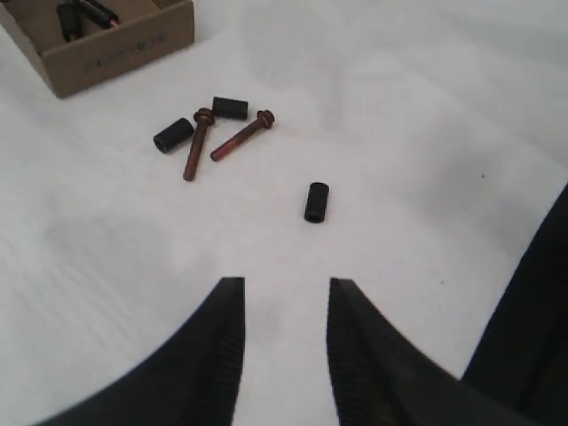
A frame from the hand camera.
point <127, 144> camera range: 38.7 cm
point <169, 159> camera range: 38.6 cm
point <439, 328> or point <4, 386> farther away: point <439, 328>
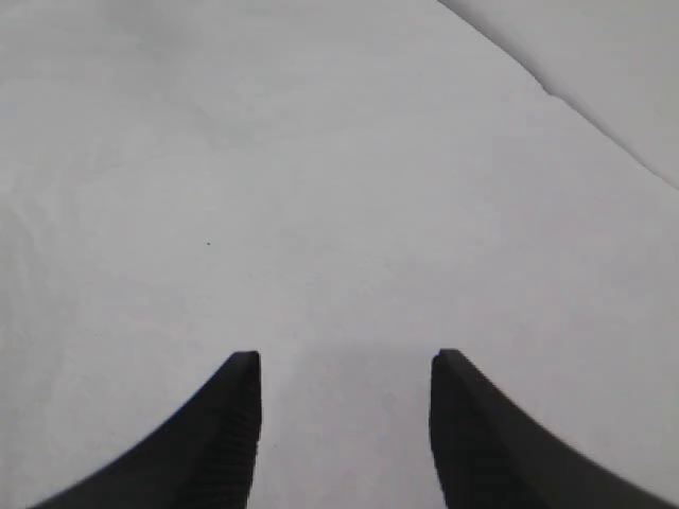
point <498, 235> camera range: 29.2 cm
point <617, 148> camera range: 34.1 cm
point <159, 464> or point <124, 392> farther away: point <124, 392>
